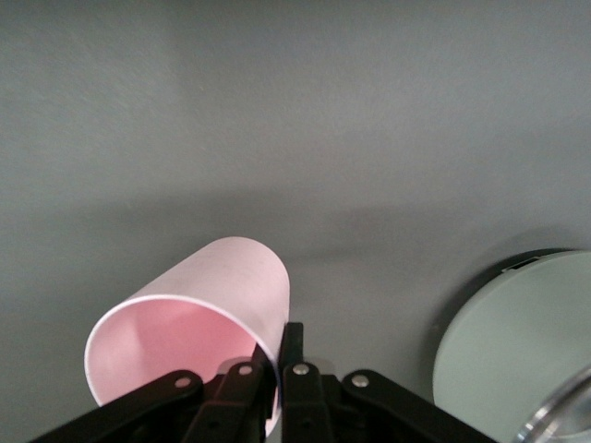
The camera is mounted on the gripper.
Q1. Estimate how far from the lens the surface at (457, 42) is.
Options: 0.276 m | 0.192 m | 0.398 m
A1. 0.276 m

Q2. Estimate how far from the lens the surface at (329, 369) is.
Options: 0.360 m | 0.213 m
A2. 0.360 m

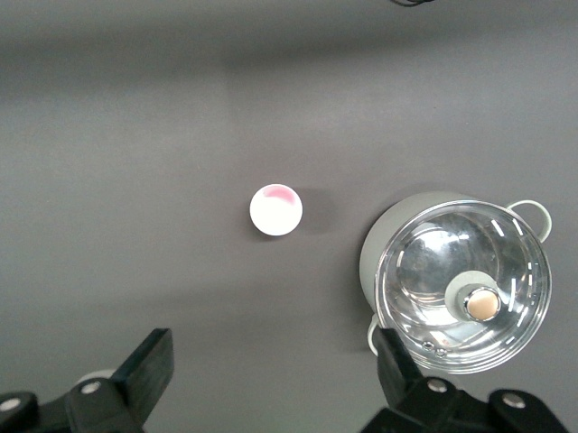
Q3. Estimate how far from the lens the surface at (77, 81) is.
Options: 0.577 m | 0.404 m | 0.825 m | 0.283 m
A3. 0.577 m

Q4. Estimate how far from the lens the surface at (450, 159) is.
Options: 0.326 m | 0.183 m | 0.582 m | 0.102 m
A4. 0.582 m

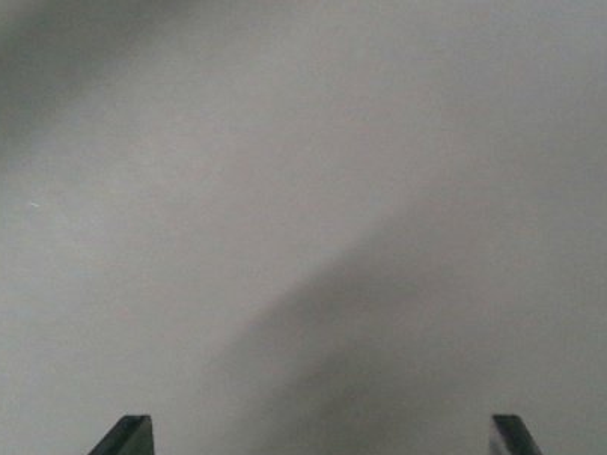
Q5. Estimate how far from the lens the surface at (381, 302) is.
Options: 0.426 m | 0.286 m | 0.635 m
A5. 0.635 m

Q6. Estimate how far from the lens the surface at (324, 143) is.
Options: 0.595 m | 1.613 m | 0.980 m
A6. 0.595 m

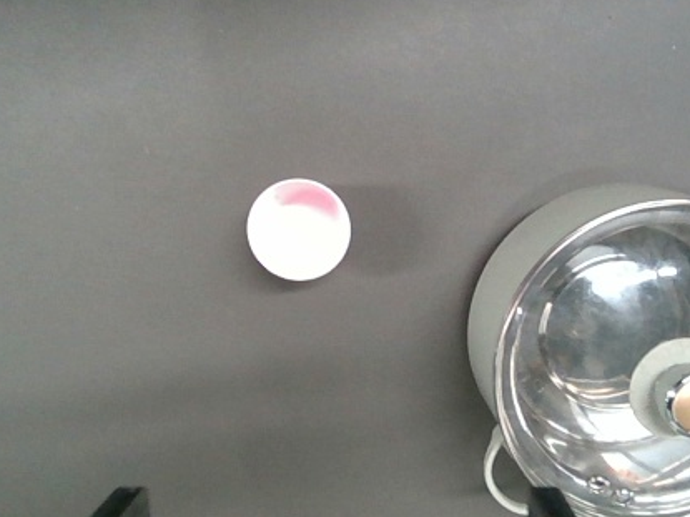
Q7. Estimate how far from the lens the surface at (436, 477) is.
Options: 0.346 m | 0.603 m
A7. 0.603 m

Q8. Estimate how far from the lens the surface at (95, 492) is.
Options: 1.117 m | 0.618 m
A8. 0.618 m

